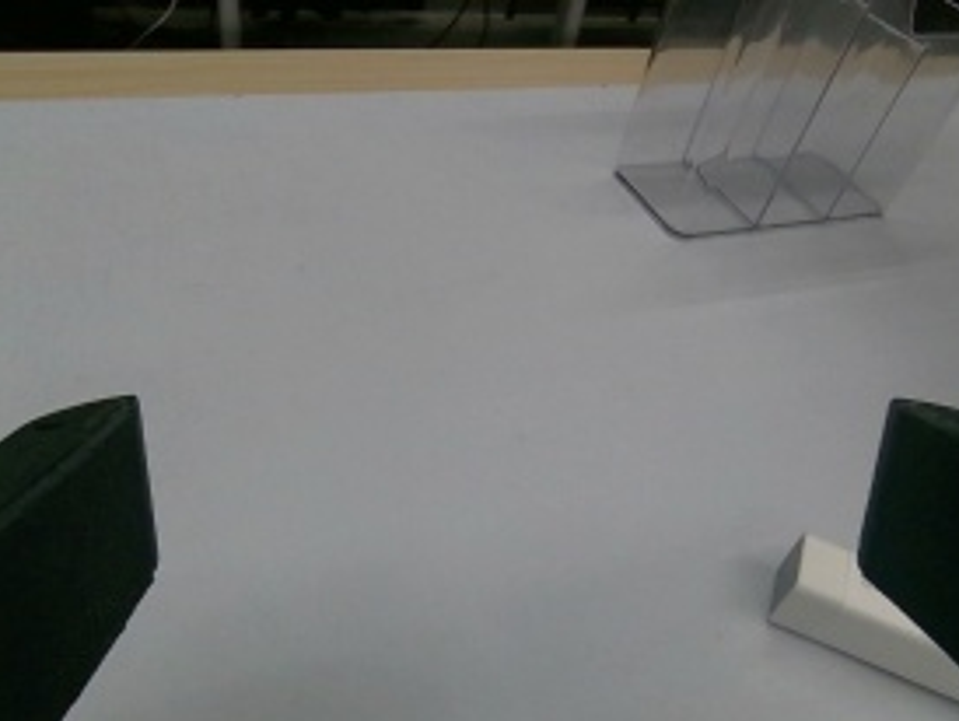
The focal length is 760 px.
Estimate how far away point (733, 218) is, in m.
0.34
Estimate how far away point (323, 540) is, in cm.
20.3
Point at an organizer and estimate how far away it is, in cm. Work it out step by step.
Pixel: (799, 92)
Endpoints: (631, 119), (943, 119)
Apparent span = 943 − 631 = 312 px
Physical span ≈ 13.5 cm
Distance = focal length × physical span ÷ apparent span = 760 × 13.5 ÷ 312 = 32.9 cm
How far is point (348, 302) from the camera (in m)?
0.27
